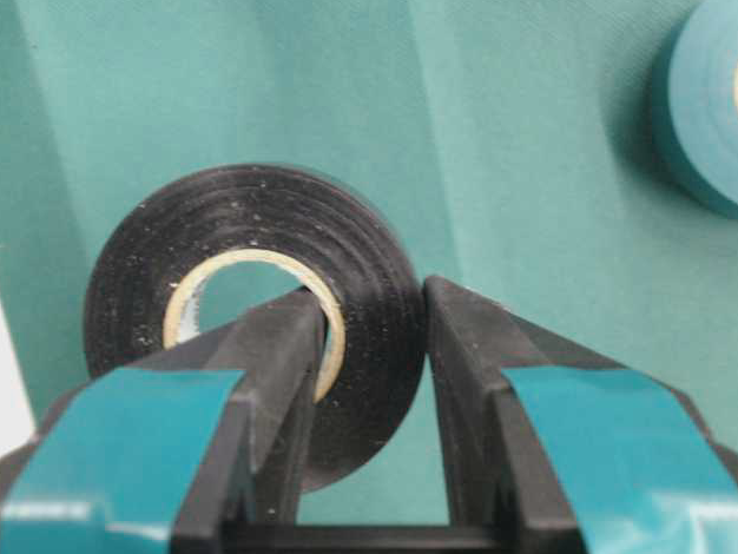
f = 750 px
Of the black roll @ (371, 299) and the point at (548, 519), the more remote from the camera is the black roll @ (371, 299).
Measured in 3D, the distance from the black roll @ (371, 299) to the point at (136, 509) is 7.7cm.
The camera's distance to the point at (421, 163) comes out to 22.5cm.
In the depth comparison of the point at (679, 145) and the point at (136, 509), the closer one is the point at (136, 509).
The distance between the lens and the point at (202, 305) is 22.4cm.
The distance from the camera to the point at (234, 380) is 9.1cm.
